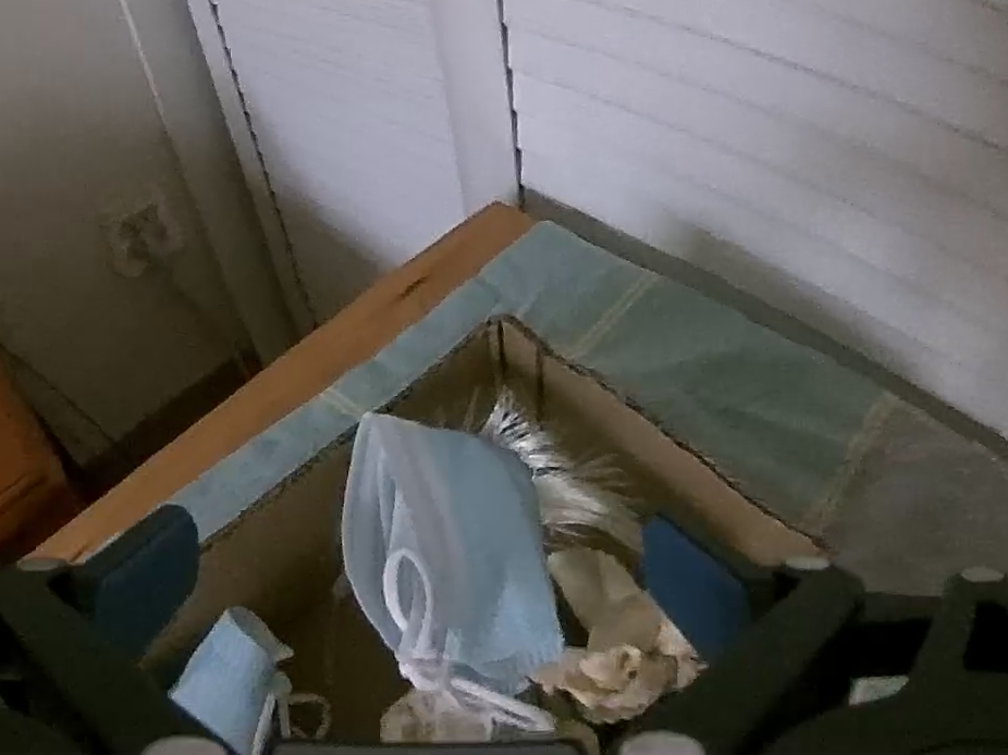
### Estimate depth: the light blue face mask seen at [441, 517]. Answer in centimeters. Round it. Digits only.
21

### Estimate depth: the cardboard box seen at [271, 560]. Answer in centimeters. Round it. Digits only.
25

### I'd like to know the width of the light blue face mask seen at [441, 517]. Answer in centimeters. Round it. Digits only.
6

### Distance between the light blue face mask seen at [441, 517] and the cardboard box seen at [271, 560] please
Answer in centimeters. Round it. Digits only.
7

